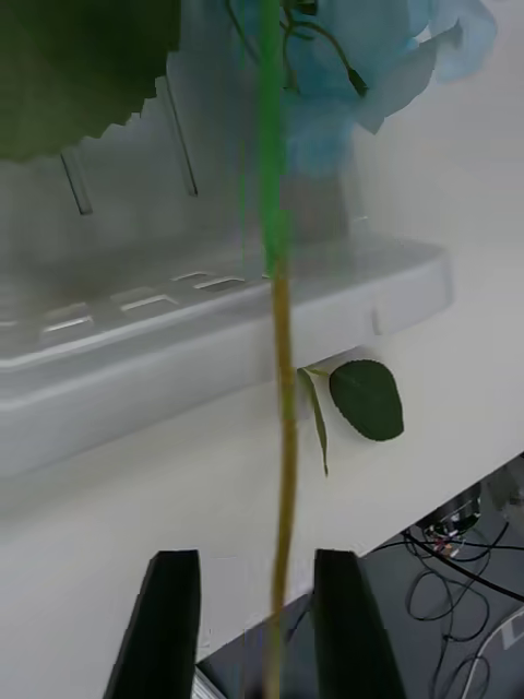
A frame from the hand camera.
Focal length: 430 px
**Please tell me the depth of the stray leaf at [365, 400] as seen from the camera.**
25.3 cm

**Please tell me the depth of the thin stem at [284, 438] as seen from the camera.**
24.7 cm

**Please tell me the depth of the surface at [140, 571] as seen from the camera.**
22.4 cm

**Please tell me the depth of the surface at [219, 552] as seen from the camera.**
24.1 cm

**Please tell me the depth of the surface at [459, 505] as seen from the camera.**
89.1 cm

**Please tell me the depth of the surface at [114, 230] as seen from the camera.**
19.0 cm

